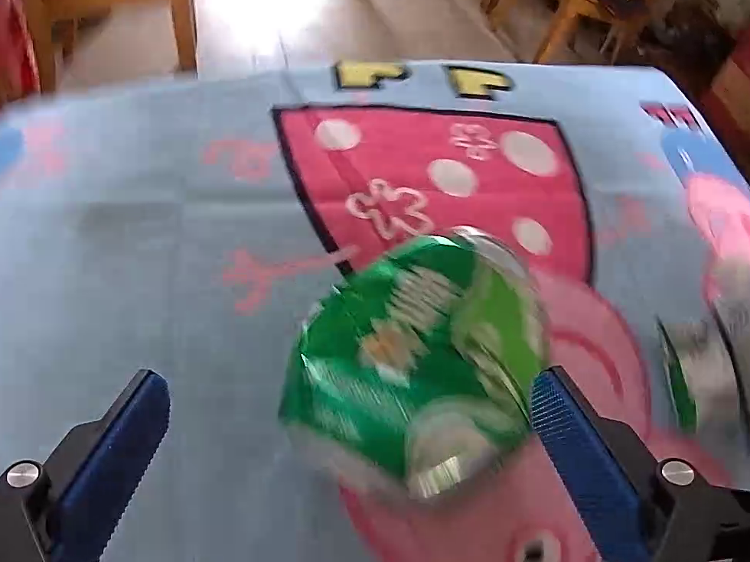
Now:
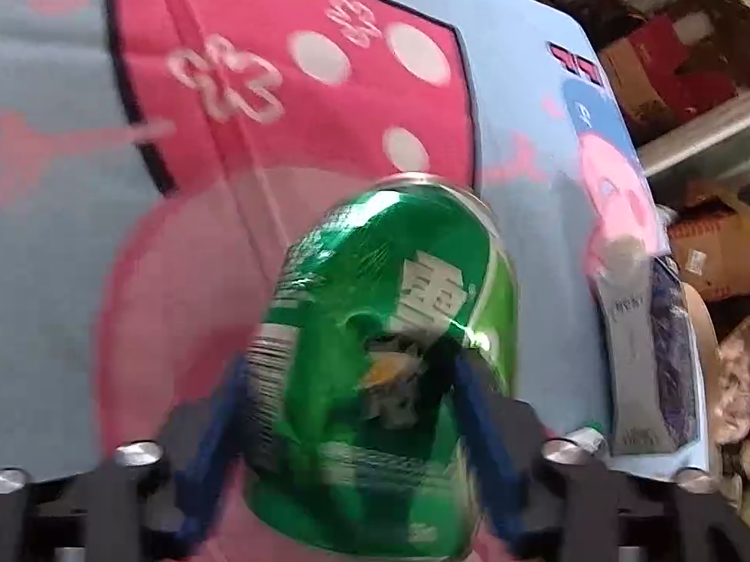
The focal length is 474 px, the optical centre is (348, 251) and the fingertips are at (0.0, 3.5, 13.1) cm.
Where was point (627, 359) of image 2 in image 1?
out of view
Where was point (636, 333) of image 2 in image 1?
out of view
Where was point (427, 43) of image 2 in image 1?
[534, 142]
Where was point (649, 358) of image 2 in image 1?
out of view
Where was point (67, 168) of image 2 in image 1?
[292, 285]
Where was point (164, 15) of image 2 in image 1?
[332, 169]
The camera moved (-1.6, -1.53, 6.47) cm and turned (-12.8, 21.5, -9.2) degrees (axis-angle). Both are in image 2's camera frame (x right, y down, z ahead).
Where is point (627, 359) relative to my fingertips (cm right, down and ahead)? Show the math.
Match in image 1: out of view, so can't triangulate
Depth ≈ 23.6 cm
Right of the camera ≈ 16.3 cm
Down from the camera ≈ 6.3 cm
From the fingertips = (right, down, depth) - fingertips = (16.3, 6.3, 23.6) - (0.0, 3.5, 13.1) = (16.3, 2.8, 10.5) cm
Between the fingers? no
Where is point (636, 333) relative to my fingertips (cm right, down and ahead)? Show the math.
Match in image 1: out of view, so can't triangulate
Depth ≈ 23.4 cm
Right of the camera ≈ 16.6 cm
Down from the camera ≈ 4.8 cm
From the fingertips = (right, down, depth) - fingertips = (16.6, 4.8, 23.4) - (0.0, 3.5, 13.1) = (16.6, 1.3, 10.3) cm
Between the fingers? no
